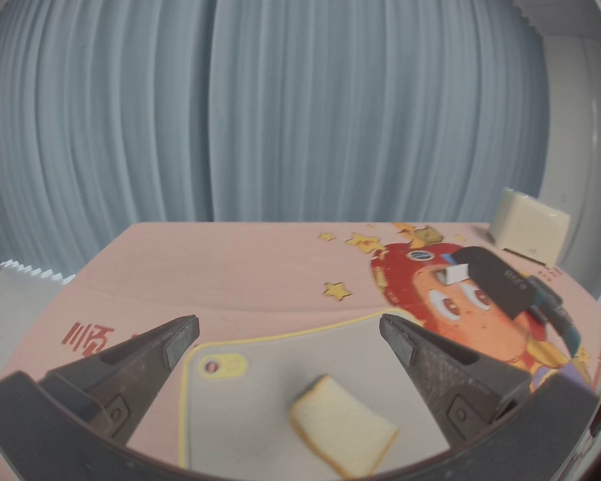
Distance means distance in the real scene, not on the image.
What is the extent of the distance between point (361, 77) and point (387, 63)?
0.171m

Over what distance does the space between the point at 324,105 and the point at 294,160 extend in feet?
0.940

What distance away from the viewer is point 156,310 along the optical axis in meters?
0.194

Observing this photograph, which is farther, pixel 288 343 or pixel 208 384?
pixel 288 343

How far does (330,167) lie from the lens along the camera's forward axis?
886 mm

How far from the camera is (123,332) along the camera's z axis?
15.5 centimetres

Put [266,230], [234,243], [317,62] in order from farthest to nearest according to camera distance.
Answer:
1. [317,62]
2. [266,230]
3. [234,243]

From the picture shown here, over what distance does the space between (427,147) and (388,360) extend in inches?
46.52

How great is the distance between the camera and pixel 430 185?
3.436ft

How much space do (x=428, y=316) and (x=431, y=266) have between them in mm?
138

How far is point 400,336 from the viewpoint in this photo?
7.8 centimetres

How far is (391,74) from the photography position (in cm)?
69.7

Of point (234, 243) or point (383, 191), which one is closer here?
point (234, 243)

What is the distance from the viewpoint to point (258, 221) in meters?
0.960

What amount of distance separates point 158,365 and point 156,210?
1.057 m

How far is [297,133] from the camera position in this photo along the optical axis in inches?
31.03

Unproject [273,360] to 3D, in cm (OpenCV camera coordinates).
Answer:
(-2.4, 11.4, 16.9)

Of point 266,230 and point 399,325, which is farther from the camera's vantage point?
point 266,230

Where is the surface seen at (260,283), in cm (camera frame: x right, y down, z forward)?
(-5.4, 6.0, 26.5)

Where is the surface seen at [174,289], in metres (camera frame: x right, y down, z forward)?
(-0.169, 0.069, 0.230)

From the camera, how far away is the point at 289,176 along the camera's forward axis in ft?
2.936

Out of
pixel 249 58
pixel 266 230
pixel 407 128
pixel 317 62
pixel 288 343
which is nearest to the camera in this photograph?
pixel 288 343

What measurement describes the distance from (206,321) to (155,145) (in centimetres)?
88.4
